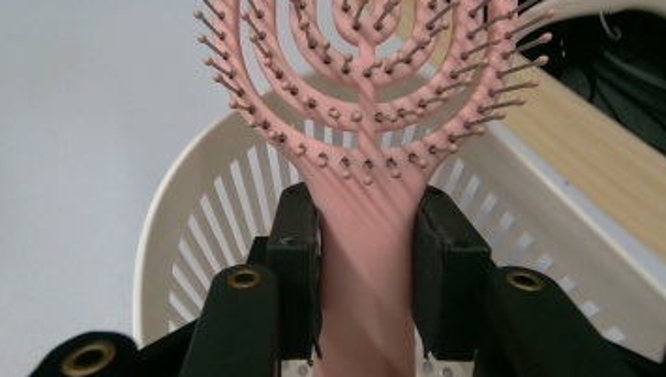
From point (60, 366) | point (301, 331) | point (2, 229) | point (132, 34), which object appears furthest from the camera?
point (132, 34)

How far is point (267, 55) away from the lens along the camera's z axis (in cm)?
7.6

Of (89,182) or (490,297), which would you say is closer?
(490,297)

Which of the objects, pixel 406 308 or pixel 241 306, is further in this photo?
pixel 406 308

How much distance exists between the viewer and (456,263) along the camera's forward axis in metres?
0.07

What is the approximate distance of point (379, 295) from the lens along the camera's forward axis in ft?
0.28

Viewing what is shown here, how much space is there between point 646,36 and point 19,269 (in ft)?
5.86

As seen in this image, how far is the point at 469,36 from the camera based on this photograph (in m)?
0.07

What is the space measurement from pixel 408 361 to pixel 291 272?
0.123 ft

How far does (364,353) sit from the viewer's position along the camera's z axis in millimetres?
85

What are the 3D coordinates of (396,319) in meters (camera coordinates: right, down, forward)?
(0.013, 0.028, 0.087)

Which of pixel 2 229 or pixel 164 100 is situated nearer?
pixel 2 229

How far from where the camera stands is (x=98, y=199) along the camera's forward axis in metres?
0.23

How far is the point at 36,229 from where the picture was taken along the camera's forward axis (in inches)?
8.39

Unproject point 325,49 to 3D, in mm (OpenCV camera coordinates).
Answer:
(-1, -25, 74)

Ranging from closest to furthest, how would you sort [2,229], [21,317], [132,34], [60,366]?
[60,366] → [21,317] → [2,229] → [132,34]

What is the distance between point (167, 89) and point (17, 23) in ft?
0.53

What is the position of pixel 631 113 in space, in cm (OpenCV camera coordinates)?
(93.3, -23.6, 129.6)

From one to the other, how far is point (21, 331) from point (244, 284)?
0.18 m

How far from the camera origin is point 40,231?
0.21 meters

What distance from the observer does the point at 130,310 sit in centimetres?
19.0

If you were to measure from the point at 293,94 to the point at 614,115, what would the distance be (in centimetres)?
151.9
